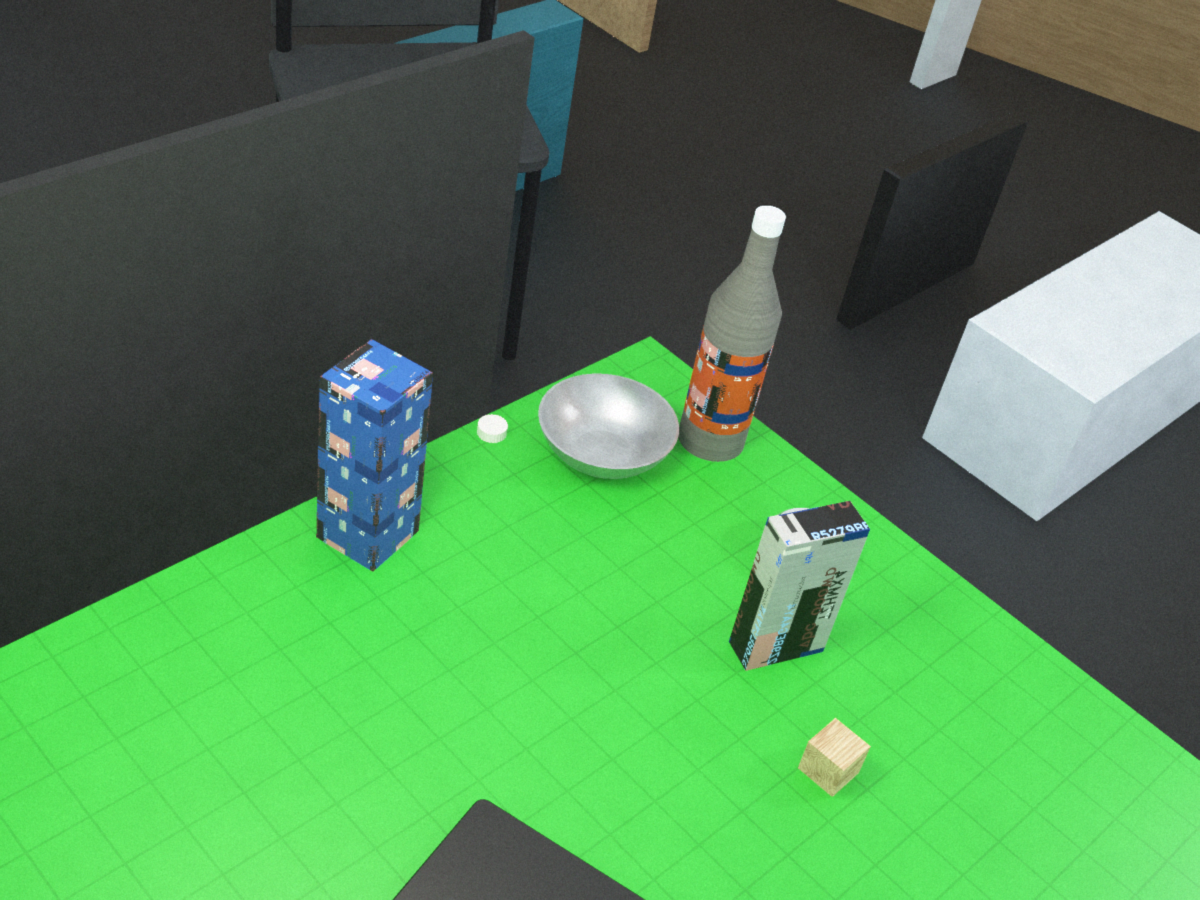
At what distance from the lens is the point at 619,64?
3.832 metres

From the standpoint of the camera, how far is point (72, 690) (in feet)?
4.246

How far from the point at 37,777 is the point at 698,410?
75.1 cm

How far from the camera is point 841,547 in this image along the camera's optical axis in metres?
1.338

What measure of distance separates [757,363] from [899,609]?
292 mm

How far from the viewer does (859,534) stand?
1.334 m

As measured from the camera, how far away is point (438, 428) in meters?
2.079

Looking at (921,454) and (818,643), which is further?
(921,454)

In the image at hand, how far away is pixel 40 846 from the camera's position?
1.182m

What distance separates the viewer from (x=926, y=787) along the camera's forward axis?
4.432ft

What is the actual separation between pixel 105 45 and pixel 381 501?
2566 mm

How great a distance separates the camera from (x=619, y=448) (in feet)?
5.320

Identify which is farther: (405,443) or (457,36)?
(457,36)

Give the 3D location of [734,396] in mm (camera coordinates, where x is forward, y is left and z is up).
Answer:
(1571, -143, 57)

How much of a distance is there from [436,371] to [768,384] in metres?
1.106

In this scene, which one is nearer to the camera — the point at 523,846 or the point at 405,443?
the point at 523,846

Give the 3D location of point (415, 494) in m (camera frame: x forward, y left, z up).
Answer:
(1.444, 0.180, -0.043)

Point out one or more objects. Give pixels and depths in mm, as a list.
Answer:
- box [797,584]: 1351 mm
- bottle [734,349]: 1529 mm
